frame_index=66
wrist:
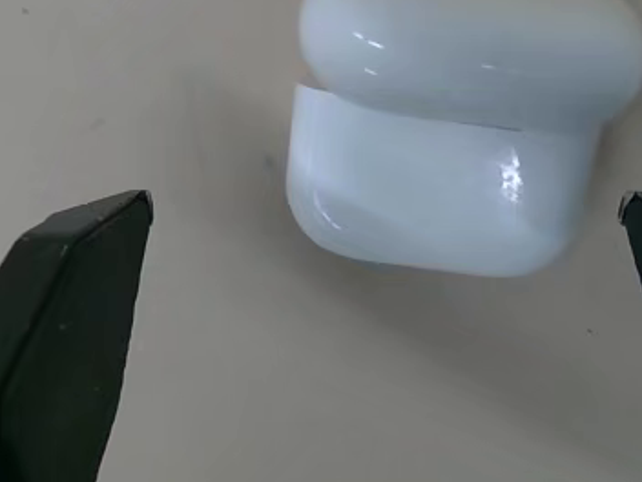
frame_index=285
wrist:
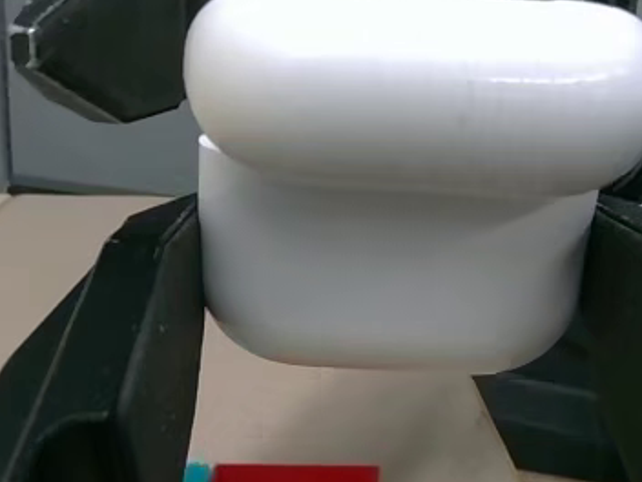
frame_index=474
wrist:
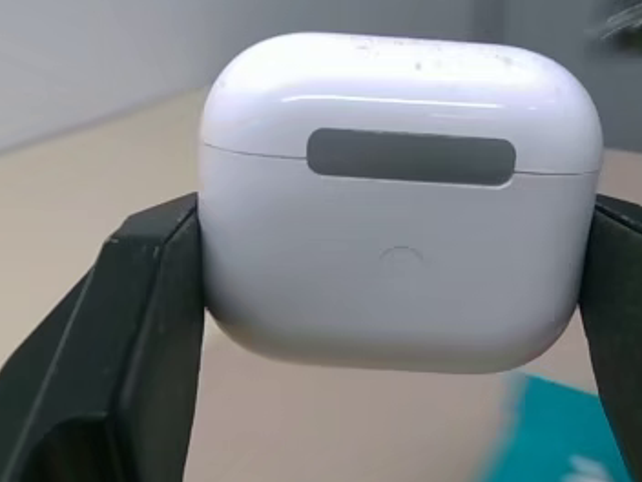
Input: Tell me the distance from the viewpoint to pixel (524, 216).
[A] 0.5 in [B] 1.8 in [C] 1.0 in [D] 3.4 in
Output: [D]
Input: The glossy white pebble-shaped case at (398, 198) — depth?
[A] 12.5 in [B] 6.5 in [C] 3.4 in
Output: [C]
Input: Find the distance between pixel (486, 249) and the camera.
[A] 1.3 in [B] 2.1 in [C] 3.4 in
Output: [C]
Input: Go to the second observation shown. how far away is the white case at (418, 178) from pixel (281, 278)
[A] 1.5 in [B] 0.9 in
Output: [B]
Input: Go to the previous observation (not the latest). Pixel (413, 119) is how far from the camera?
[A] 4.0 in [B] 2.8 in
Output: [B]
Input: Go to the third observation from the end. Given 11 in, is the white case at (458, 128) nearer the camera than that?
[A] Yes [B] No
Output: [A]
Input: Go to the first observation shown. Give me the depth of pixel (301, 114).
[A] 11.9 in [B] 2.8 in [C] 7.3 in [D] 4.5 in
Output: [D]
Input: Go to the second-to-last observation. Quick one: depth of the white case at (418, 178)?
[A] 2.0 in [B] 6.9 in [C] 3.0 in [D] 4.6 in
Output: [C]
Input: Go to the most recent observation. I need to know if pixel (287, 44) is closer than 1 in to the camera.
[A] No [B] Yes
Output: [A]
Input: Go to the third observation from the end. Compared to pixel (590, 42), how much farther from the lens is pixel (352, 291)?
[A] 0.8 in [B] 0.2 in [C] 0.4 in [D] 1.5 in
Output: [D]
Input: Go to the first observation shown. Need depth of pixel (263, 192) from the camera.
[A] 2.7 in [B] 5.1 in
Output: [B]
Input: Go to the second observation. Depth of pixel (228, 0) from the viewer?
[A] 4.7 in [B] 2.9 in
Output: [B]
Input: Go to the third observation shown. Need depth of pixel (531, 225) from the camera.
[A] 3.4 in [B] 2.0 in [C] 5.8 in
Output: [A]
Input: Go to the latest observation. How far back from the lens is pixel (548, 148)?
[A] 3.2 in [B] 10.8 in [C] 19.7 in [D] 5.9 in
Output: [A]
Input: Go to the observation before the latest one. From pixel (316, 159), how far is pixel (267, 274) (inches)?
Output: 0.8 in
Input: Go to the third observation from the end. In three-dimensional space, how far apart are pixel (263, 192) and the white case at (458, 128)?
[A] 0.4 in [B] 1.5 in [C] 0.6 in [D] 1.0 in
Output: [B]
